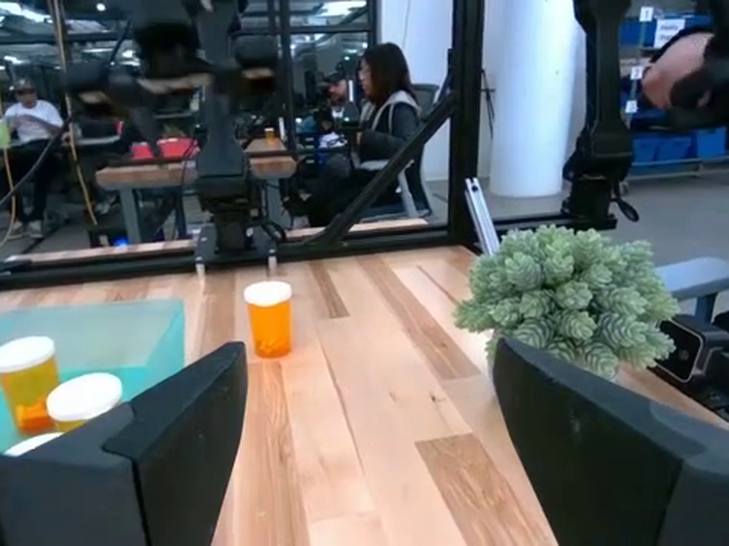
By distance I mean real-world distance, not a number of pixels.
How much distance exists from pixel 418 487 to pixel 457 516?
3.2 centimetres

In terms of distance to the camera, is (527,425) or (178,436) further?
(527,425)

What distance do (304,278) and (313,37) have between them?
334.9 centimetres

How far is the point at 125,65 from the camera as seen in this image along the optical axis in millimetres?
409

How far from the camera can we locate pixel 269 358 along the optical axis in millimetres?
488

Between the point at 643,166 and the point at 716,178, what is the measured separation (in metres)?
0.897

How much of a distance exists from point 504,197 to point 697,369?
13.134 ft

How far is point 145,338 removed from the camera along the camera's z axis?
1.496 ft

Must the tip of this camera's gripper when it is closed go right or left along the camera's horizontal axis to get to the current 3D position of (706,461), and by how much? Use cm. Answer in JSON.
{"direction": "right", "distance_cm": 3.7}

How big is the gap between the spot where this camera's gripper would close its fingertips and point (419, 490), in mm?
250

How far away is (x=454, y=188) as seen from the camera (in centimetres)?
79.7

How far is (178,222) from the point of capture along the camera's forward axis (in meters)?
2.815

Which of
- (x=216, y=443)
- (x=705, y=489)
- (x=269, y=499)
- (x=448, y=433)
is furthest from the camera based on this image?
(x=448, y=433)

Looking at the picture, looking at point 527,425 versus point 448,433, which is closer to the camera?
point 527,425

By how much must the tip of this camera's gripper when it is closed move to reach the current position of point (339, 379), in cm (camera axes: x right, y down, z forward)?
(-2.6, 7.8, 34.1)

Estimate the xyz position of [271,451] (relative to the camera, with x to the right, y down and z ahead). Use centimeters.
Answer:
(-7.0, 13.3, 36.0)

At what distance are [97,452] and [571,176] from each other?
97.9 cm

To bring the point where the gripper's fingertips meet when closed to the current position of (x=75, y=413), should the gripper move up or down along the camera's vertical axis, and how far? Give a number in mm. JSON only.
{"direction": "down", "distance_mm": 67}

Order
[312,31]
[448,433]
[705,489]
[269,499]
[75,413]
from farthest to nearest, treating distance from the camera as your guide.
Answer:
[312,31], [448,433], [269,499], [75,413], [705,489]

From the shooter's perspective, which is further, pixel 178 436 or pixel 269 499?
pixel 269 499

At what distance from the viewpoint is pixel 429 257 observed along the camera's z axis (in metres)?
0.766

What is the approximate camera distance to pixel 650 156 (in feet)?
14.401

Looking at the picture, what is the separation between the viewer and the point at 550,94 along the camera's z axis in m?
3.903

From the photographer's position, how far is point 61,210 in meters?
3.986

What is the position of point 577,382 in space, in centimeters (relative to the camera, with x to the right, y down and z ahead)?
(3.5, 1.8, 8.2)

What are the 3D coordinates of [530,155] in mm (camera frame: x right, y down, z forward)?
(1332, -949, 4074)

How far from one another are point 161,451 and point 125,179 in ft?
7.427
